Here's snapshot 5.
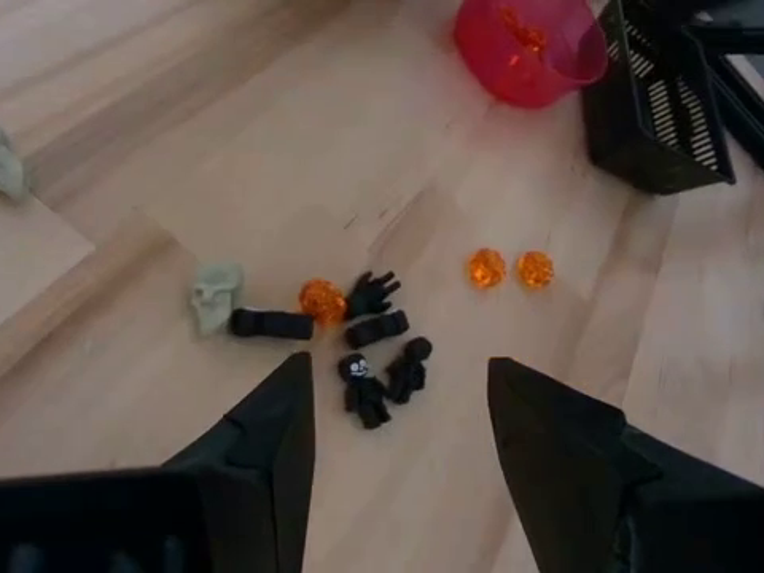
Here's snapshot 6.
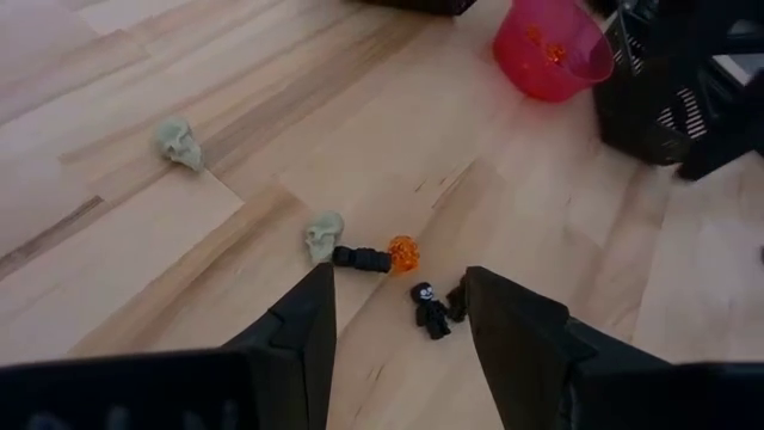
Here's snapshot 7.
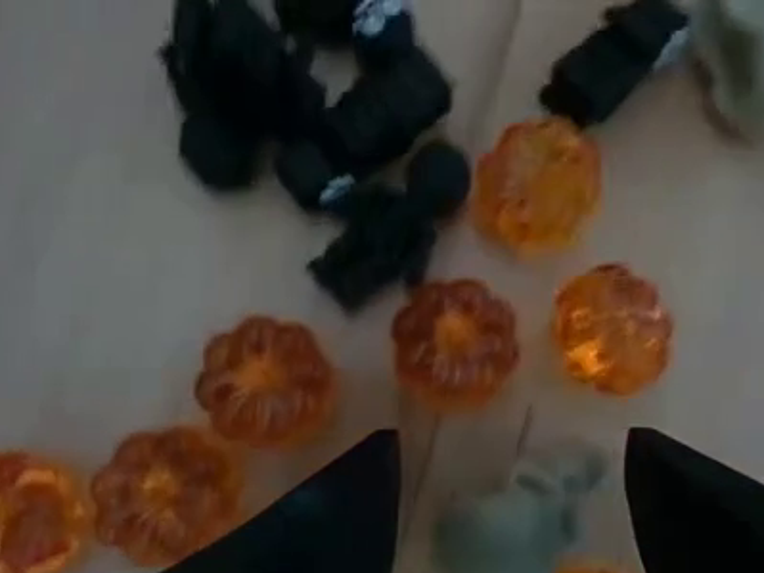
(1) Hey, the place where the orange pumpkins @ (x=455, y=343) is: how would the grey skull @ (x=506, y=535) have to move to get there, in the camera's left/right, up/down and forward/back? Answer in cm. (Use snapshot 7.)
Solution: 0.9 centimetres left / 3.3 centimetres up / 0.4 centimetres forward
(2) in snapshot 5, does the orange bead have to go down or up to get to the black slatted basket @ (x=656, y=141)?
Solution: Up
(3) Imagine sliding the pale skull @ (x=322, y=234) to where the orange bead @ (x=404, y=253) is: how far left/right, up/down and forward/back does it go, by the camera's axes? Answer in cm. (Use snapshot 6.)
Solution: 4.8 centimetres right / 1.3 centimetres down / 2.1 centimetres forward
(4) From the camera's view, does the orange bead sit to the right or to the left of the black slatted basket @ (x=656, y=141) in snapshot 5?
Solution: Left
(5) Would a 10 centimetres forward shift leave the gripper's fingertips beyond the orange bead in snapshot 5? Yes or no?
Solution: No
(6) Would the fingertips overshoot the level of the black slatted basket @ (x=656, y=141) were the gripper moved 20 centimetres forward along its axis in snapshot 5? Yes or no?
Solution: No
